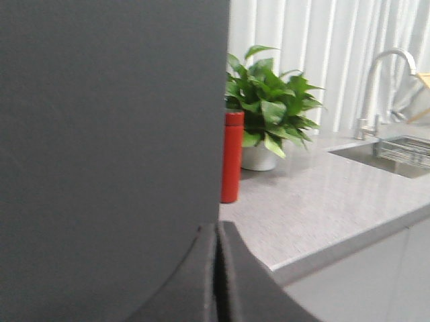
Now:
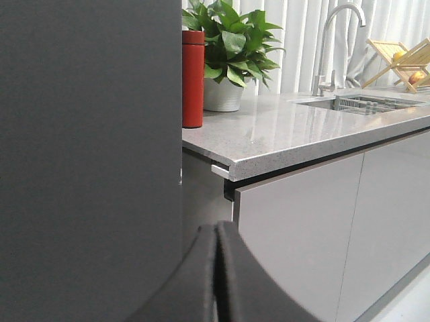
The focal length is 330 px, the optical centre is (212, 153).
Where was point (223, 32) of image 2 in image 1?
[262, 102]
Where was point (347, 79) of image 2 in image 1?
[392, 113]
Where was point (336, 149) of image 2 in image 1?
[382, 235]
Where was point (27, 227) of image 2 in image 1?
out of view
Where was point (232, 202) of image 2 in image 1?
hidden
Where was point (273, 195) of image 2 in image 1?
[312, 295]
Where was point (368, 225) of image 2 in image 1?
[413, 301]
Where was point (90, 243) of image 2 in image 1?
out of view
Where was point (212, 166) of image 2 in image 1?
hidden
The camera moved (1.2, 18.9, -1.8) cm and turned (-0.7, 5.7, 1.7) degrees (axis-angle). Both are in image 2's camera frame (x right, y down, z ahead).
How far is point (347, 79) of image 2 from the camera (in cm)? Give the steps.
Same point in image 1: (392, 113)
Lens distortion: small
Without the rotation = (392, 113) rotated by (0.7, -5.7, -1.7) degrees = (350, 106)
Disparity in y = 106 - 79 = 27 px
Pixels from centre = 106 - 153 = -47 px
Depth = (focal length * move down - pixels from centre * move ahead) / disparity = (330 * 18.9 - (-47) * (-1.8)) / 27 = (6237 - 84.6) / 27 = 6152.4 / 27 = 227.9 cm
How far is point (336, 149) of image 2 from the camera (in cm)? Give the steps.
Same point in image 1: (382, 235)
Lens distortion: small
Without the rotation = (382, 235) rotated by (0.7, -5.7, -1.7) degrees = (344, 223)
Disparity in y = 223 - 149 = 74 px
Pixels from centre = 223 - 153 = 70 px
Depth = (focal length * move down - pixels from centre * move ahead) / disparity = (330 * 18.9 - 70 * (-1.8)) / 74 = (6237 - (-126)) / 74 = 6363 / 74 = 86.0 cm
